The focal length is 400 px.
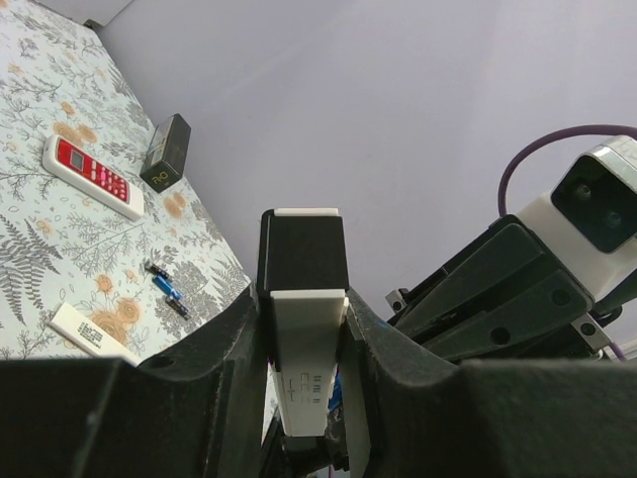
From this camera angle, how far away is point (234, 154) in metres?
0.763

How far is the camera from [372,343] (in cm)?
8.6

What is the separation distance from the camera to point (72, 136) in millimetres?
491

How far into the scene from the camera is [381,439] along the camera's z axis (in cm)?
6.3

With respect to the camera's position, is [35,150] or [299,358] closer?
[299,358]

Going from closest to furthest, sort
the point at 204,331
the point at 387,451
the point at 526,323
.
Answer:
the point at 387,451 < the point at 204,331 < the point at 526,323

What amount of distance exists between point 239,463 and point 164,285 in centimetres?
45.2

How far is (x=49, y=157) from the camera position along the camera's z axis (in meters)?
0.418

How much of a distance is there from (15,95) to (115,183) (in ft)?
0.458

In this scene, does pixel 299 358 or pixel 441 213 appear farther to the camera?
pixel 441 213

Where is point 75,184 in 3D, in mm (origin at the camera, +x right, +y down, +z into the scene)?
(-279, -63, 444)

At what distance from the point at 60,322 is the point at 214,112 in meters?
0.522

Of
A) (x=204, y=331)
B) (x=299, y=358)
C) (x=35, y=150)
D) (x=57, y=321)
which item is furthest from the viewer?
(x=35, y=150)

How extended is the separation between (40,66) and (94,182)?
19.6 cm

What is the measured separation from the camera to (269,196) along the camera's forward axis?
771mm

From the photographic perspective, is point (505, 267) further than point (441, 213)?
No

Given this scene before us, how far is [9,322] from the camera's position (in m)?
0.303

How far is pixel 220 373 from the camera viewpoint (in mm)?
67

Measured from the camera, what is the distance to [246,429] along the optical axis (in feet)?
0.289

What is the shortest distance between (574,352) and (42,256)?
42.1 cm

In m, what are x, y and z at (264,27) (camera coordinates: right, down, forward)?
(-0.099, -0.385, 0.719)

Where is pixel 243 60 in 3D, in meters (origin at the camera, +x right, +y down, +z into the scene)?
(-0.140, -0.332, 0.732)

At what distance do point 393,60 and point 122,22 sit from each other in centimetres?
52.0
